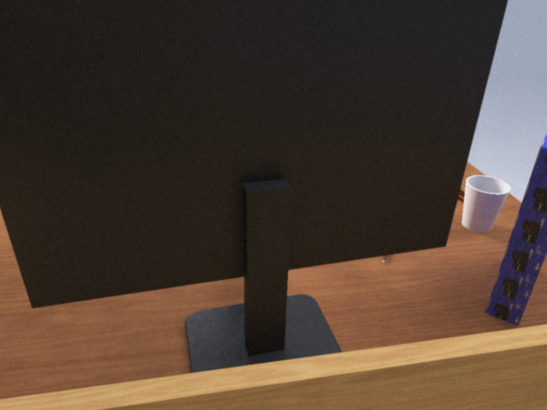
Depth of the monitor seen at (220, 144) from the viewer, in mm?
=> Around 518 mm.
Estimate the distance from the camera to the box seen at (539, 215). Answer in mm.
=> It's 647 mm away.
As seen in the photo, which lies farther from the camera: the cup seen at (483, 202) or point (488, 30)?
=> Farther: the cup seen at (483, 202)
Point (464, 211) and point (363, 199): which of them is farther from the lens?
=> Point (464, 211) sits farther back.
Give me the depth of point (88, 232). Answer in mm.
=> Looks like 530 mm.
